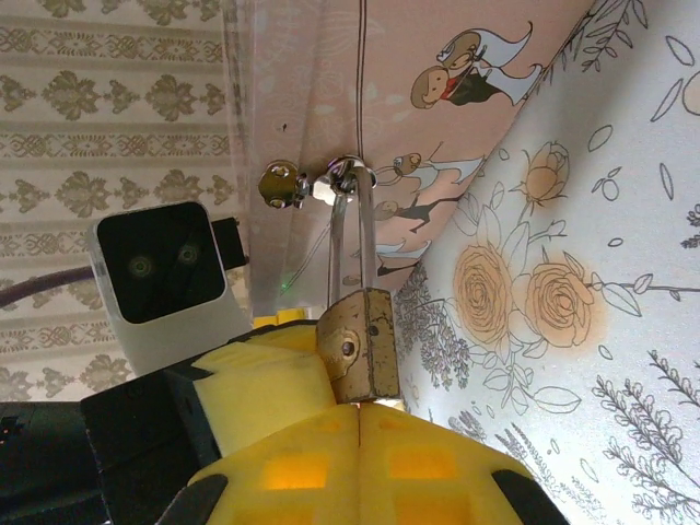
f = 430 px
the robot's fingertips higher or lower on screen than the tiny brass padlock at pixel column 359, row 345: lower
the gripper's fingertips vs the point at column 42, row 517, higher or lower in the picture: higher
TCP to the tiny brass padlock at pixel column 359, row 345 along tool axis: 1 centimeter
